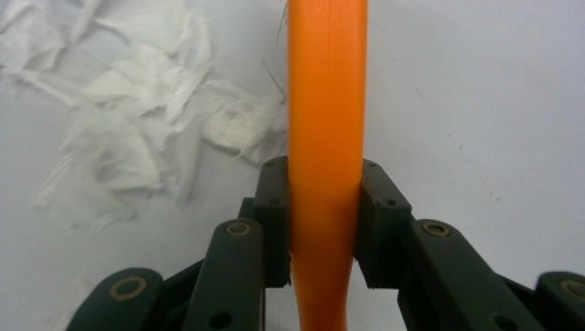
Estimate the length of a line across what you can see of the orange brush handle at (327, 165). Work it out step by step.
Actual span ~ 2.1 cm
Endpoints: (289, 165), (362, 165)
Span in the image = 362 - 289 = 73 px
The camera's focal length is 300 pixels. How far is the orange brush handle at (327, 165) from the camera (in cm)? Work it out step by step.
Distance = focal length * actual span / span in the image = 300 * 2.1 / 73 = 8.6 cm
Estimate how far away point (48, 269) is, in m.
0.163
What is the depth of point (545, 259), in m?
0.159
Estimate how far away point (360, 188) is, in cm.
8.9
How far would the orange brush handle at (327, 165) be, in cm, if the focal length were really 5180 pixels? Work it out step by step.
Distance = focal length * actual span / span in the image = 5180 * 2.1 / 73 = 149.0 cm
